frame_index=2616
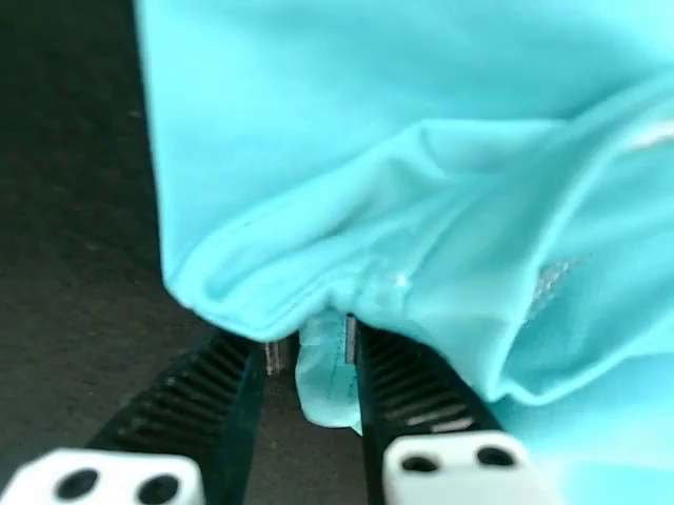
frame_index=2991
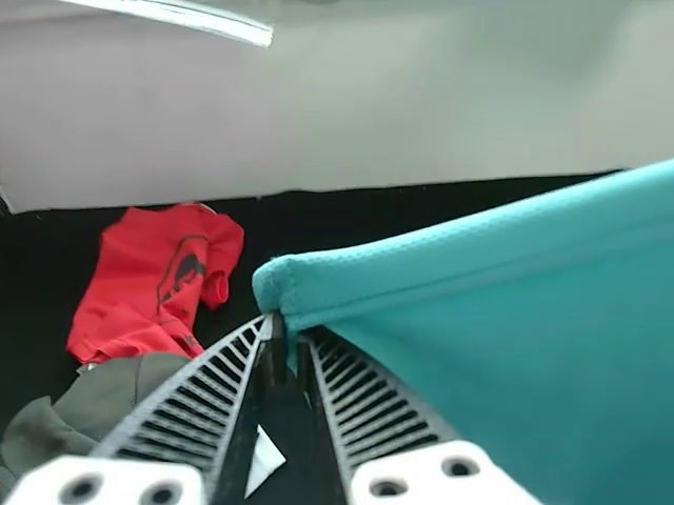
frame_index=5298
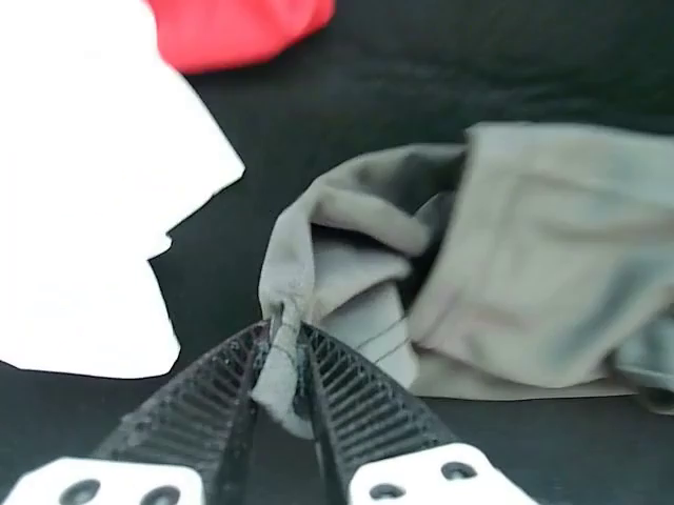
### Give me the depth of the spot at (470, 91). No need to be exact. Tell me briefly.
That's 19 cm.

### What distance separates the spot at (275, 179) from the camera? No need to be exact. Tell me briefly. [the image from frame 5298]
It's about 21 cm away.

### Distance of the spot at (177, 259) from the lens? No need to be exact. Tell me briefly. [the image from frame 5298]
It's 23 cm away.

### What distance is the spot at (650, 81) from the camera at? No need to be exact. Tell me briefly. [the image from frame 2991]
46 cm or so.

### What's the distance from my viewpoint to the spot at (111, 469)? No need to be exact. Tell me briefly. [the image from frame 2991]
Estimated at 7 cm.

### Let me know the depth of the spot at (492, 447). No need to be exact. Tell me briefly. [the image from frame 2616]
It's roughly 8 cm from the lens.

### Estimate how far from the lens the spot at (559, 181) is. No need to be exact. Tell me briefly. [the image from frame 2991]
It's roughly 55 cm from the lens.

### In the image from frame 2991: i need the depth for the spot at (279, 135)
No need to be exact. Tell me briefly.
Around 54 cm.

